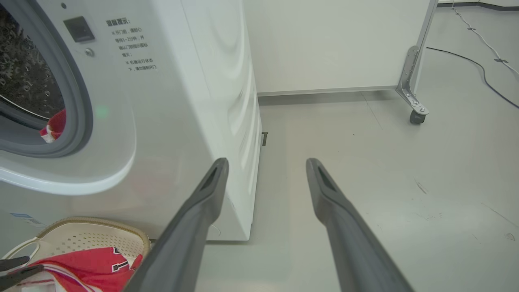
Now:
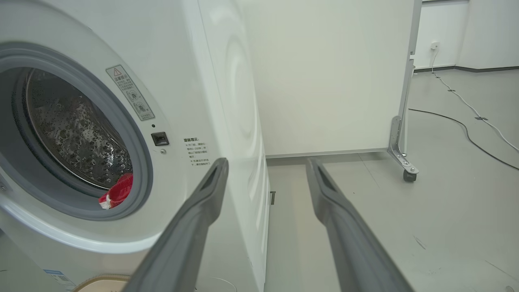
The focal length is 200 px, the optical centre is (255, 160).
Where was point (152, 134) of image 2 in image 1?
[66, 22]
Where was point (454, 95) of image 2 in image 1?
[474, 34]
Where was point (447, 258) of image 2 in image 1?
[446, 205]
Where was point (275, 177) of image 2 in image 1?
[268, 119]
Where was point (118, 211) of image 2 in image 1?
[62, 145]
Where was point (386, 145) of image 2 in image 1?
[395, 82]
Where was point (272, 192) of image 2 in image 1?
[264, 133]
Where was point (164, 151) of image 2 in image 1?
[90, 52]
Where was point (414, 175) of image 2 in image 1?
[423, 116]
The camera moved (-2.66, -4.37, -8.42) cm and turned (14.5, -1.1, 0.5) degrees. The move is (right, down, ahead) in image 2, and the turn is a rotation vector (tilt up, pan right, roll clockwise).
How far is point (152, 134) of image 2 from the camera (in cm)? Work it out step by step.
In image 1: (66, 22)
Lens distortion: too large to triangulate
Depth by eye ~ 30.2 cm
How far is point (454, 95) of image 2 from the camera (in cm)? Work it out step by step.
In image 1: (474, 34)
Lens distortion: too large to triangulate
Depth by eye ~ 166.8 cm
